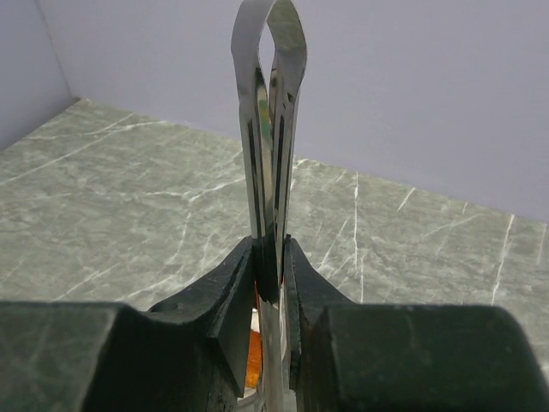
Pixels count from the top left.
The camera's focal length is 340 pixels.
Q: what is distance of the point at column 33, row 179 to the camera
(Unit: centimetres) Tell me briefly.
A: It's about 48.8 centimeters away.
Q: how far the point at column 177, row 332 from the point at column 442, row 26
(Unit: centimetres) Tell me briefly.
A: Around 45.6 centimeters.
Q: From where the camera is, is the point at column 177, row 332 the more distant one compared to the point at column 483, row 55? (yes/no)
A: no
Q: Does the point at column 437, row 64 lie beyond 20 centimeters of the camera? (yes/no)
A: yes
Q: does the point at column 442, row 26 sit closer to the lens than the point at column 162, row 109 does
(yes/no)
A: yes
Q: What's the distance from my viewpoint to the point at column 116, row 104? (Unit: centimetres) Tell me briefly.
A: I'd estimate 63.6 centimeters.
